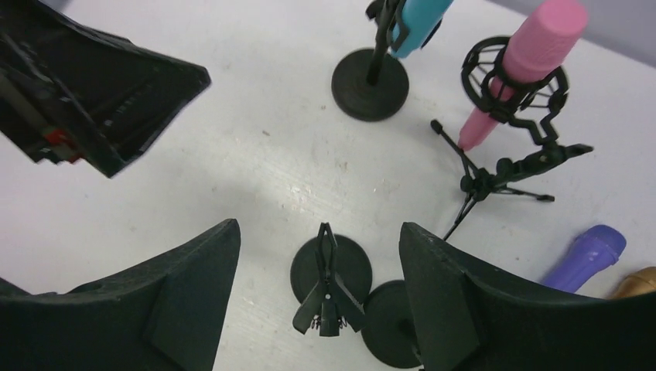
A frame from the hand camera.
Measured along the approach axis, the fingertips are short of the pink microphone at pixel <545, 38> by 165 millimeters.
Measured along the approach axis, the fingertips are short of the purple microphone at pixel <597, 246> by 129 millimeters.
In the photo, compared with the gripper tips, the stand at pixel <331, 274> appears lower.
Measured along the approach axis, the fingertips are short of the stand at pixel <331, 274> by 22 millimeters.
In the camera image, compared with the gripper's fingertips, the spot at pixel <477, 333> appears lower.
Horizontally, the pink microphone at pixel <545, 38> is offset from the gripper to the right.
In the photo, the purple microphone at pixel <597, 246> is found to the right of the gripper.
